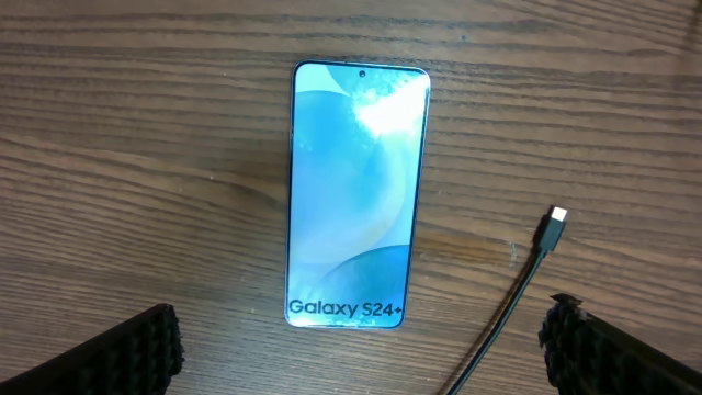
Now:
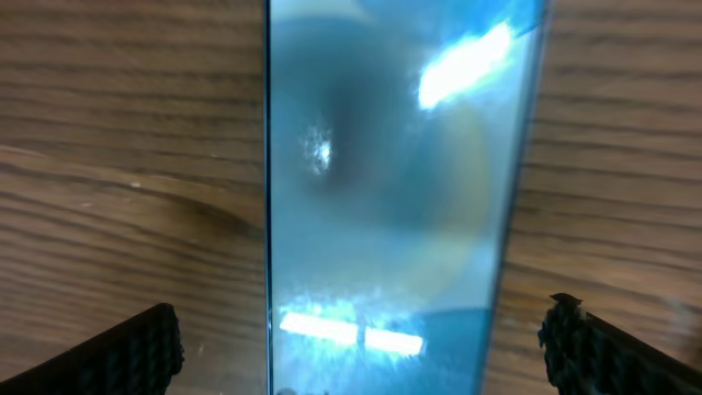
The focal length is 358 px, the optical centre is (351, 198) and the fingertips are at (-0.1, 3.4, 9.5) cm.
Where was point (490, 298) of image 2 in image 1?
[410, 240]
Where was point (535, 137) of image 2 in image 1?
[431, 152]
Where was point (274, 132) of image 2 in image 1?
[294, 153]
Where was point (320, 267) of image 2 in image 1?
[317, 224]
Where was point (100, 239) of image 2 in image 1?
[186, 210]
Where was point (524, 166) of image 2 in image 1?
[427, 168]
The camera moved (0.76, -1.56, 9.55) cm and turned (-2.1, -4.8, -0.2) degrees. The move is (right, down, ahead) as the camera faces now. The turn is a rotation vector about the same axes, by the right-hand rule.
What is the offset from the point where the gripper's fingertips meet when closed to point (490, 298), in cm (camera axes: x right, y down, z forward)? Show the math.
In image 1: (410, 240)
Lens distortion: small
Without the rotation = (410, 240) rotated by (2.1, 4.8, 0.2) degrees = (441, 228)
Parallax in y = 228 − 298 = -70 px
Pixels from centre = 228 − 198 = 30 px
Depth = (focal length × move down − pixels from centre × move ahead) / parallax = (358 × (-1.56) − 30 × 9.55) / (-70) = (-558.48 − 286.5) / (-70) = -844.98 / (-70) = 12.1 cm
Right of the camera = (x − centre x) × depth / focal length = (490 − 351) × 12.1 / 358 = 4.7 cm
Down from the camera = (y − centre y) × depth / focal length = (298 − 198) × 12.1 / 358 = 3.4 cm
Offset = (right, down, depth) − fingertips = (4.7, 3.4, 12.1) − (-0.1, 3.4, 9.5) = (4.8, 0.0, 2.6) cm
Between the fingers? no
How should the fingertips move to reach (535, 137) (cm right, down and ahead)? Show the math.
In image 1: (431, 152)
Lens distortion: small
Without the rotation = (431, 152) rotated by (2.1, 4.8, 0.2) degrees = (464, 138)
Parallax in x = 464 − 535 = -71 px
Pixels from centre = 464 − 351 = 113 px
Depth = (focal length × move right − pixels from centre × move ahead) / parallax = (358 × 0.76 − 113 × 9.55) / (-71) = (272.08 − 1079.15) / (-71) = -807.07 / (-71) = 11.4 cm
Right of the camera = (x − centre x) × depth / focal length = (535 − 351) × 11.4 / 358 = 5.9 cm
Down from the camera = (y − centre y) × depth / focal length = (137 − 198) × 11.4 / 358 = -1.9 cm
Offset = (right, down, depth) − fingertips = (5.9, -1.9, 11.4) − (-0.1, 3.4, 9.5) = (6.0, -5.3, 1.9) cm
Between the fingers? no
